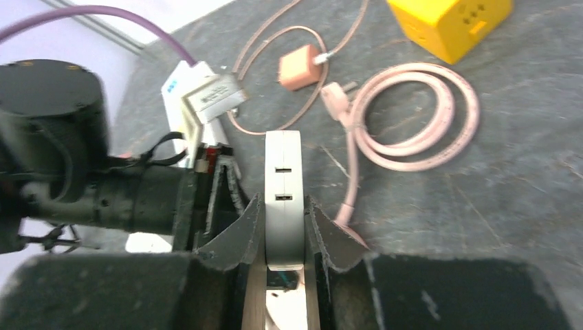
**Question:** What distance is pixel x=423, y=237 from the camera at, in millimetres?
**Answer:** 228 millimetres

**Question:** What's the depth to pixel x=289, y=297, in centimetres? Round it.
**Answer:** 25 centimetres

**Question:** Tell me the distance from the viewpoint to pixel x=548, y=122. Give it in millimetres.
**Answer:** 200 millimetres

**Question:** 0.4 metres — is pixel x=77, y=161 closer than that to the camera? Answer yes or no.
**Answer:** yes

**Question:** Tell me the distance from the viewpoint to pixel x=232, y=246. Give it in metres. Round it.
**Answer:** 0.08 metres

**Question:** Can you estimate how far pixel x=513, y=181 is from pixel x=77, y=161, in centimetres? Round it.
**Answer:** 29 centimetres

